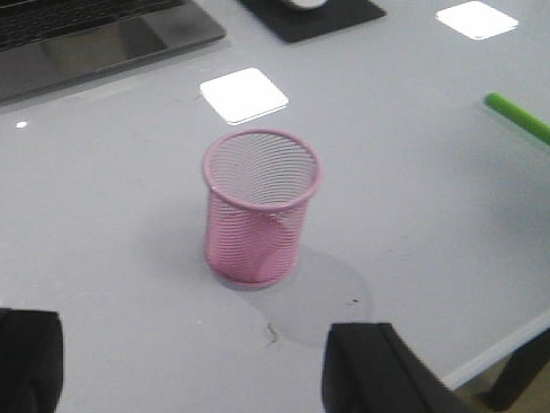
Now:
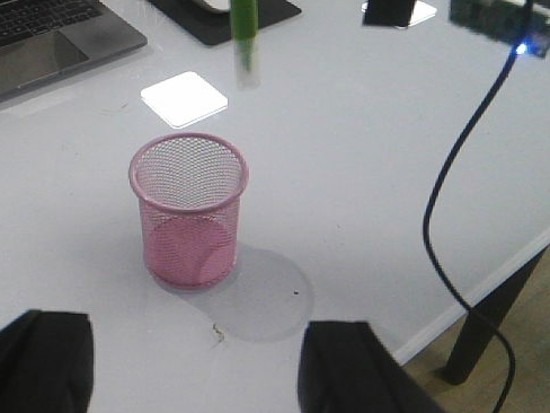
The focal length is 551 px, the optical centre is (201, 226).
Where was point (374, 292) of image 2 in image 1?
[437, 310]
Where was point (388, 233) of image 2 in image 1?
[457, 250]
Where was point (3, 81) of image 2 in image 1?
[83, 64]
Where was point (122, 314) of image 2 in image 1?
[178, 302]
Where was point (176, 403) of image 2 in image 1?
[225, 397]
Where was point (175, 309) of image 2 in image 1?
[231, 304]
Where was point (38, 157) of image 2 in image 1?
[110, 141]
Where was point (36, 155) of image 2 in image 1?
[108, 138]
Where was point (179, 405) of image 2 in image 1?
[228, 399]
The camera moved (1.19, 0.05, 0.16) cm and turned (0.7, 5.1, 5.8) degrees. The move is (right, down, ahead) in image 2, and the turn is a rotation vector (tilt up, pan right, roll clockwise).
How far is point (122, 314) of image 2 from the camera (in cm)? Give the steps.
Same point in image 1: (178, 302)
Lens distortion: small
Corrected for the turn = (178, 302) rotated by (-0.7, -5.1, -5.8) degrees = (137, 314)
Parallax in x = 137 - 122 = 15 px
Pixels from centre = 137 - 201 = -64 px
Depth = (focal length · move right - pixels from centre · move ahead) / parallax = (551 · 1.19 - (-64) · 0.16) / 15 = (655.69 - (-10.24)) / 15 = 665.93 / 15 = 44.4 cm
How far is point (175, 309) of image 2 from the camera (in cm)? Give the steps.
Same point in image 1: (231, 304)
Lens distortion: small
Corrected for the turn = (231, 304) rotated by (-0.7, -5.1, -5.8) degrees = (190, 310)
Parallax in x = 190 - 175 = 15 px
Pixels from centre = 190 - 201 = -11 px
Depth = (focal length · move right - pixels from centre · move ahead) / parallax = (551 · 1.19 - (-11) · 0.16) / 15 = (655.69 - (-1.76)) / 15 = 657.45 / 15 = 43.8 cm
